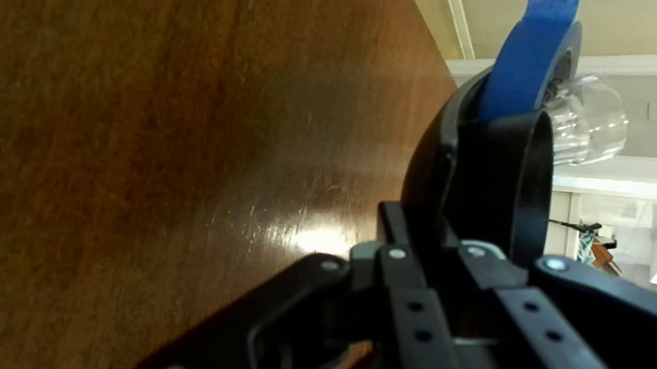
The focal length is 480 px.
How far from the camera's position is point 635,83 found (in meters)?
2.160

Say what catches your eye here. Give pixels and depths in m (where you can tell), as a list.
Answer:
- black bowl (495,186): 0.164 m
- blue tape roll (521,64)
- shallow black dish (433,146)
- clear glass (593,120)

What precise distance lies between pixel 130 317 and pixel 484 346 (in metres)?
0.148

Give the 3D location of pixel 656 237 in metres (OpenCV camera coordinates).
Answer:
(2.104, 0.340, 3.128)

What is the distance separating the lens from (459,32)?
110.16 inches

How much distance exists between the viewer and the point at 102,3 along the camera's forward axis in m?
0.167

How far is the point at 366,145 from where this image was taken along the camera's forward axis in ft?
1.249

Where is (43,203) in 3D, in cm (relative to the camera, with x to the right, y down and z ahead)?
(-9.4, 0.6, 15.6)

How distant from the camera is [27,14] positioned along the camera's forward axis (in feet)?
0.474

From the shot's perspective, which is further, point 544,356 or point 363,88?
point 363,88

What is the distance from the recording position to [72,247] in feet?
0.548

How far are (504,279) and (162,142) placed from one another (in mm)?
143

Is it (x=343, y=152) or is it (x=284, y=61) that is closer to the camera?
(x=284, y=61)

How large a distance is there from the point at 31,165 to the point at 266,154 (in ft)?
0.418

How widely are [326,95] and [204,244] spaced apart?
0.136 meters

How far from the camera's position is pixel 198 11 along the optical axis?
0.207 m

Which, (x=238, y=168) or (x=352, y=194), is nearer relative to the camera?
(x=238, y=168)

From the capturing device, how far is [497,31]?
2751mm
